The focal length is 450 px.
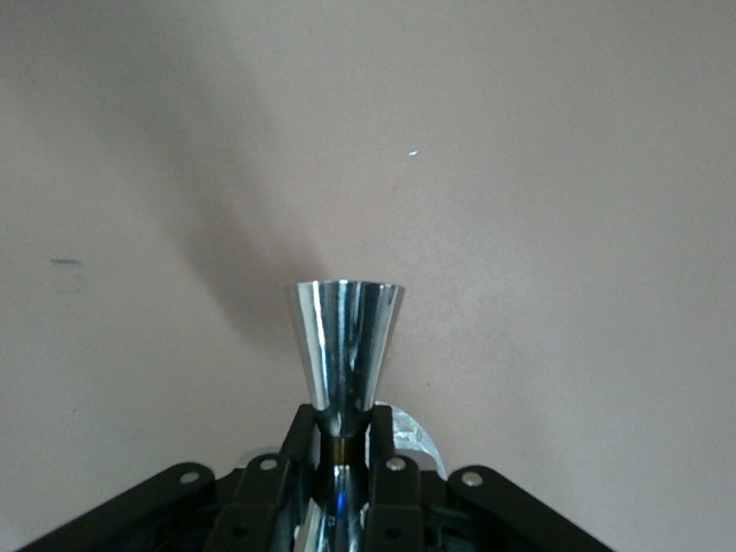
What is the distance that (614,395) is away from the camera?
39.9 centimetres

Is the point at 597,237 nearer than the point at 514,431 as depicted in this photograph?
Yes

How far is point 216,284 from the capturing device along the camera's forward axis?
32.1cm

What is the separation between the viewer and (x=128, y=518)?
96 mm

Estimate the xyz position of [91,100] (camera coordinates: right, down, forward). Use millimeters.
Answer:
(-172, -111, 271)

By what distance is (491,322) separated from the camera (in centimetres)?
35.8

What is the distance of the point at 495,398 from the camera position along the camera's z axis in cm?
38.5

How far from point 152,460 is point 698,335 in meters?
0.479

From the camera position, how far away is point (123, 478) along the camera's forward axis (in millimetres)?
369

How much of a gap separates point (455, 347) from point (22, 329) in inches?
12.66

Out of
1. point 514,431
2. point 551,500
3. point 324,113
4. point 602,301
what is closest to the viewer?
point 324,113

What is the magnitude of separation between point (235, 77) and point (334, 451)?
0.779 feet

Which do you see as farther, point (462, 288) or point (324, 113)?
point (462, 288)

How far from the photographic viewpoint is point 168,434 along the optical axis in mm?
359

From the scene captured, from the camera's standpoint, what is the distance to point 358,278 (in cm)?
33.2

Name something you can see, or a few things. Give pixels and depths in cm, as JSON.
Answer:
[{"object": "shiny metal jigger", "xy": [343, 345], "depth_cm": 13.4}]

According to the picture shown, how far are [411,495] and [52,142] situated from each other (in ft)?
0.996

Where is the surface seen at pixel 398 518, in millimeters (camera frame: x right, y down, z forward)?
(5, 48, 90)
